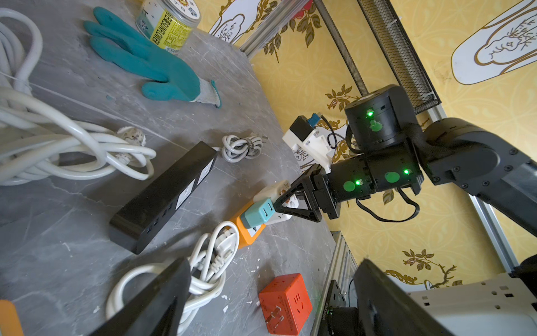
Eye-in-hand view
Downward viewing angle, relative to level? 32 degrees.
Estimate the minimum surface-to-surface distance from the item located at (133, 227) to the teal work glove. 0.094 meters.
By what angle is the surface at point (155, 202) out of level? 18 degrees.
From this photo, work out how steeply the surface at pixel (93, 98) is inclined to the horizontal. 0 degrees.
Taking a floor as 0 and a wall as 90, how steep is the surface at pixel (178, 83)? 12 degrees.
